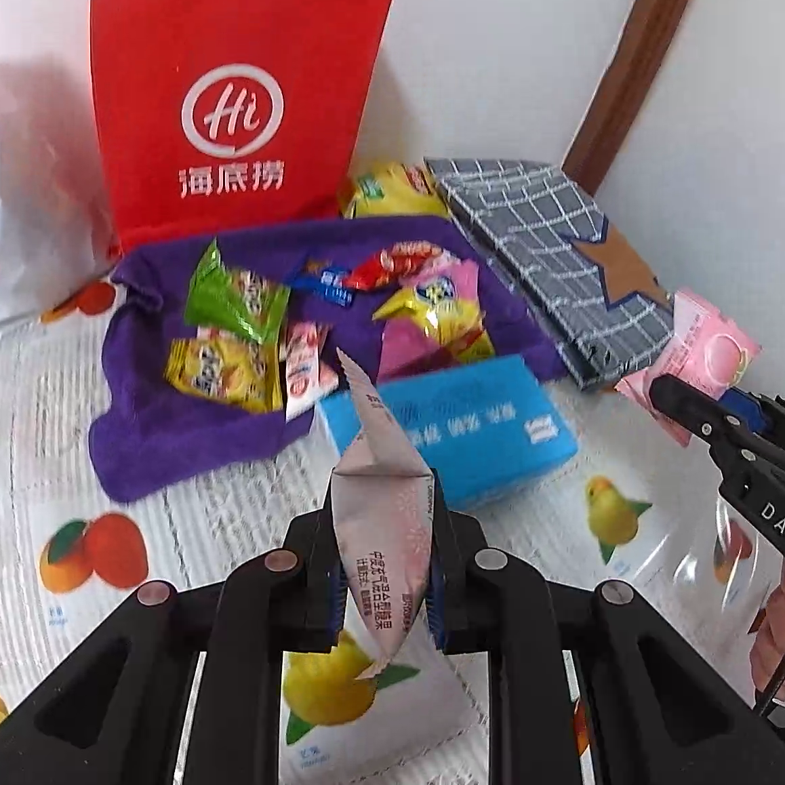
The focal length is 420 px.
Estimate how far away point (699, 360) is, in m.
0.16
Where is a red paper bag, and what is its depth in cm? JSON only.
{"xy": [234, 108], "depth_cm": 26.8}
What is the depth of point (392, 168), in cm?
46.5
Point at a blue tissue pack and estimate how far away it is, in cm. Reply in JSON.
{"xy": [458, 426], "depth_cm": 24.2}
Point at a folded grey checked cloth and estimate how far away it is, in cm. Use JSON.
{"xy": [553, 250], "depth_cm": 47.2}
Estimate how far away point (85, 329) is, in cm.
29.6
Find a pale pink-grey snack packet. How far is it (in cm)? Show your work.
Position in the image: (384, 514)
Edge pixels: (332, 512), (431, 516)
Size in pixels = √((431 - 332)² + (516 - 512)²) = 99 px
Actual size ≈ 2.1 cm
Depth = focal length × actual size / size in pixels = 420 × 2.1 / 99 = 8.9 cm
